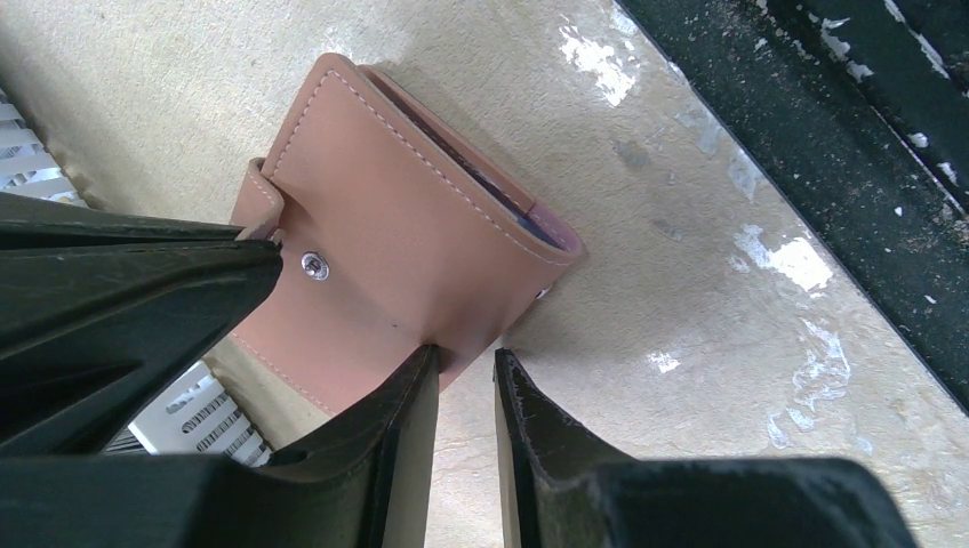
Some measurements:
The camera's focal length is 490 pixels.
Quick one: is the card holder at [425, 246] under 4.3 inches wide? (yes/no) yes
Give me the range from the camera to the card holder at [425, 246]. The camera is 4.9 inches from the card holder at [425, 246].
